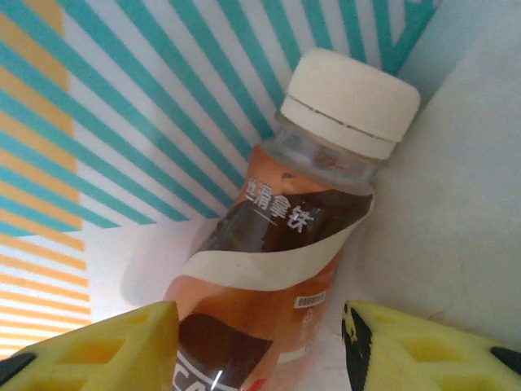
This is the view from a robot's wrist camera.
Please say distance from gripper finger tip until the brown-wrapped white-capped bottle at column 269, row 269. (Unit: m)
0.02 meters
